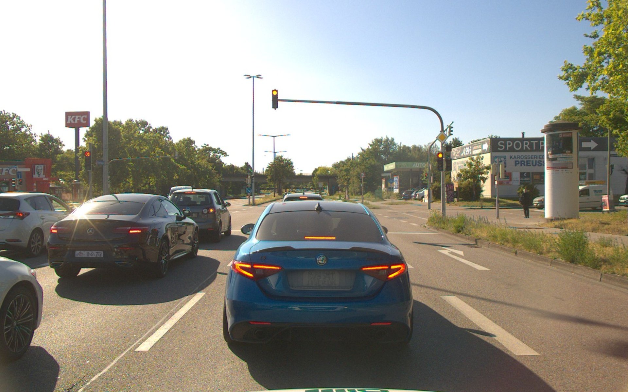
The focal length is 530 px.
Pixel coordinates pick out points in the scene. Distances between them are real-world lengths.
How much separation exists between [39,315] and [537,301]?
257 inches

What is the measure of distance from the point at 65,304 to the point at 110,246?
143 centimetres

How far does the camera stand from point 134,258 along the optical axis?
8.54 meters

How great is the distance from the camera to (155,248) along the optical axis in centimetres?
887

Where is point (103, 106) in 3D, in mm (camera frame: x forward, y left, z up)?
(25170, 10258, 3954)

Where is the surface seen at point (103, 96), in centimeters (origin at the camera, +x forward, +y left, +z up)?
(2550, 1039, 444)

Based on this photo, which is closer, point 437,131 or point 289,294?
point 289,294

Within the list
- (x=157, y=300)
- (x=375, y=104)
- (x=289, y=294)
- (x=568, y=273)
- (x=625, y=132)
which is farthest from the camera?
(x=375, y=104)

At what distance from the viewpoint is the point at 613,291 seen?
8729mm

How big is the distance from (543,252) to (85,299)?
10.3 m

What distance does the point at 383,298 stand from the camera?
454cm

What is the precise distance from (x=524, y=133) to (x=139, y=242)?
175ft

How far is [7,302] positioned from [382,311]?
3255mm

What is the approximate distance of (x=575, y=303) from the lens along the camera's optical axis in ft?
25.1

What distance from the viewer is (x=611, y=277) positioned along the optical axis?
965cm

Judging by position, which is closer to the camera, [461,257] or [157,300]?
[157,300]

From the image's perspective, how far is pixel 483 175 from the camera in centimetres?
5363

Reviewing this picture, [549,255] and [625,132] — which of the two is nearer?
[549,255]

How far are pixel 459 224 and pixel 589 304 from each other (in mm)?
12367

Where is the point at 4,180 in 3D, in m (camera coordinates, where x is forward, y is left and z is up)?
(71.49, 42.57, 1.62)

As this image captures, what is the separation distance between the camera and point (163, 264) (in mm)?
9294

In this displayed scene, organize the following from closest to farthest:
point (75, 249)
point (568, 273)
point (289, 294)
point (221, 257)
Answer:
point (289, 294) → point (75, 249) → point (568, 273) → point (221, 257)

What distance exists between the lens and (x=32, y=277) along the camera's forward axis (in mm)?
4925
